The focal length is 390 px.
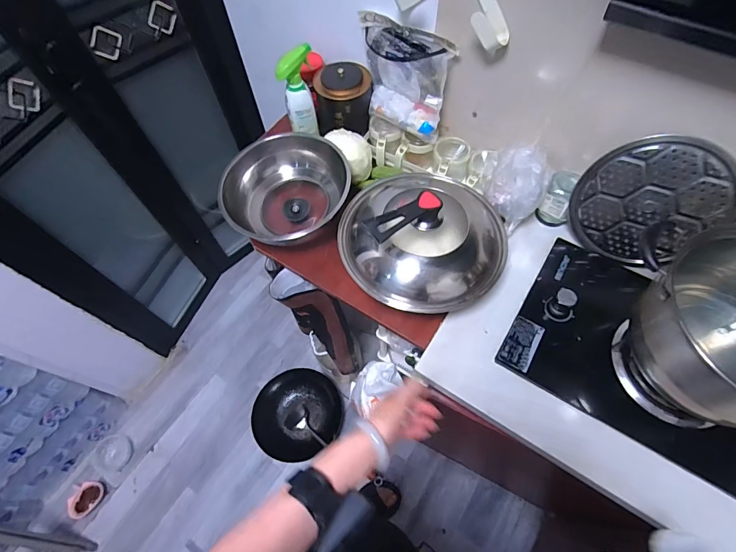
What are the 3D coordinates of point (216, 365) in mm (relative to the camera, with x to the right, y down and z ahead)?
(-571, 339, 1461)

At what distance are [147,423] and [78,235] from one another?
69.3 cm

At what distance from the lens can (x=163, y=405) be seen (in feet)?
4.60

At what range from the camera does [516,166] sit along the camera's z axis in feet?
2.38

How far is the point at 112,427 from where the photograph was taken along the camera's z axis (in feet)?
4.43

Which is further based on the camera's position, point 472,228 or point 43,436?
point 43,436

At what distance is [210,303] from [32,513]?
2.746 ft

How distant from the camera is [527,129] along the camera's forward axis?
2.605ft

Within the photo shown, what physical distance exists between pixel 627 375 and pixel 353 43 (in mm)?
1066

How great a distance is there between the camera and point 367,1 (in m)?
1.05

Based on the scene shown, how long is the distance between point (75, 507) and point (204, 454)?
39.3 cm

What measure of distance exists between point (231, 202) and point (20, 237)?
0.79m

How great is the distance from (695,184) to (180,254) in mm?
1472

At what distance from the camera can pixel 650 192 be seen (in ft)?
2.28

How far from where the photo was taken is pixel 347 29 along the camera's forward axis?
42.56 inches

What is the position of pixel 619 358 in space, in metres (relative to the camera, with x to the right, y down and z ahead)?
(0.459, 0.150, 0.692)

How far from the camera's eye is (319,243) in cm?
83.6

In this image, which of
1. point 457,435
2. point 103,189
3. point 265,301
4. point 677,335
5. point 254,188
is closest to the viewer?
point 677,335

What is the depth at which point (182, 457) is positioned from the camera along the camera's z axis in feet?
4.36

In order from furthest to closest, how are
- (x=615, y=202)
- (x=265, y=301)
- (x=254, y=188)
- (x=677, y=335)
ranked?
1. (x=265, y=301)
2. (x=254, y=188)
3. (x=615, y=202)
4. (x=677, y=335)

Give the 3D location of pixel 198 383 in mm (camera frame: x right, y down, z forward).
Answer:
(-626, 399, 1433)

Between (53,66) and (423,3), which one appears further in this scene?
(53,66)

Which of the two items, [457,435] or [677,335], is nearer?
[677,335]
